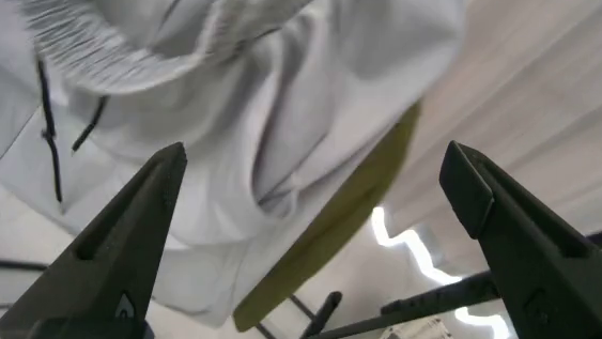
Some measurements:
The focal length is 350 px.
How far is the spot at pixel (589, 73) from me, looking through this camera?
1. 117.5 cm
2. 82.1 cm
2

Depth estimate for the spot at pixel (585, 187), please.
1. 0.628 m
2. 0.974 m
2

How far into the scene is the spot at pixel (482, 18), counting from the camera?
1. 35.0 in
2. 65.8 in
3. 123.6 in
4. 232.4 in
1

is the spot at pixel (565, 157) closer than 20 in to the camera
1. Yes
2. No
2

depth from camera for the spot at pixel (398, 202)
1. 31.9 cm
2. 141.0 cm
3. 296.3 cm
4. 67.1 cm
2

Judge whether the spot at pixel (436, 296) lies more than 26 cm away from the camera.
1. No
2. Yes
2

